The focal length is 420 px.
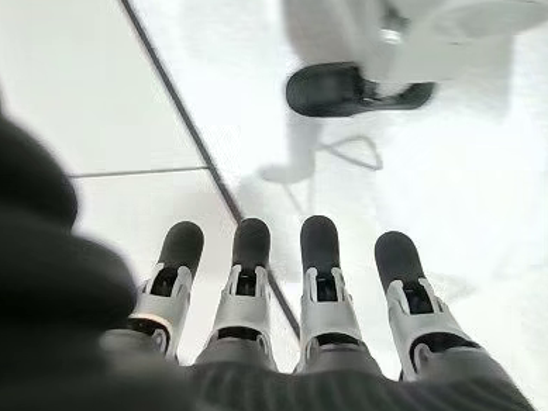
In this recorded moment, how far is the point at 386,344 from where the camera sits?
54.7 centimetres

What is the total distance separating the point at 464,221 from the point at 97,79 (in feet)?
1.425

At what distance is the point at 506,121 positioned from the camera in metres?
0.504

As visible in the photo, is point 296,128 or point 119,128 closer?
point 119,128

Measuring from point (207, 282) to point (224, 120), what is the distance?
0.889ft

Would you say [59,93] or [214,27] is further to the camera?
[214,27]

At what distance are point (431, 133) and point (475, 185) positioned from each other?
0.080m

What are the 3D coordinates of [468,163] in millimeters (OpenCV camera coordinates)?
(229, -48, 516)

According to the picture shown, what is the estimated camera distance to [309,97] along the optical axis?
1.718 feet

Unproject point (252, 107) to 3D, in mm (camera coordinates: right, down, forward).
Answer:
(-28, -129, 569)

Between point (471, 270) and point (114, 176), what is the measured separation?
427 millimetres

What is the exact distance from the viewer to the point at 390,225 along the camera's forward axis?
1.774 ft

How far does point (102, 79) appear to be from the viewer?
392mm

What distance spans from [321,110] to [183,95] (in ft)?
0.640

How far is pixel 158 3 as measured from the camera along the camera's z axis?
0.585m

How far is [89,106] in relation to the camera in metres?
0.354

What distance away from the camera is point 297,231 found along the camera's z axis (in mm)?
567

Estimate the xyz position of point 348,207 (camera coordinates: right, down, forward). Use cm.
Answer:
(9.6, 0.4, 55.1)

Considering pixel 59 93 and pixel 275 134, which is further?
pixel 275 134

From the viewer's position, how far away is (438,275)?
53.3 cm

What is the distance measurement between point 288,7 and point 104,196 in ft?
1.200
